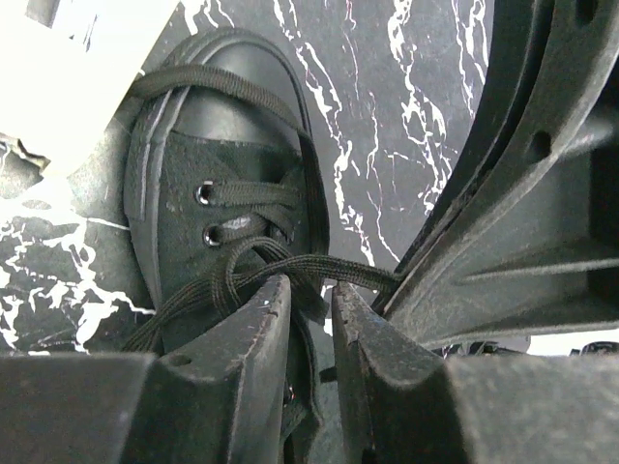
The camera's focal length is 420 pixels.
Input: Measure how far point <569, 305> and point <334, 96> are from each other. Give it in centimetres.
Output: About 17.8 cm.
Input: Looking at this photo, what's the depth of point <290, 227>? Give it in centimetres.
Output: About 17.9 cm.
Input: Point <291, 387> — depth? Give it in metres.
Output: About 0.160 m.
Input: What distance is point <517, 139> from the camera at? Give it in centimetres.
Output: About 11.4 cm.
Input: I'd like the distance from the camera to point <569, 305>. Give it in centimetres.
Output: About 13.3 cm.
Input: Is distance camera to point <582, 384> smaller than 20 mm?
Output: No.
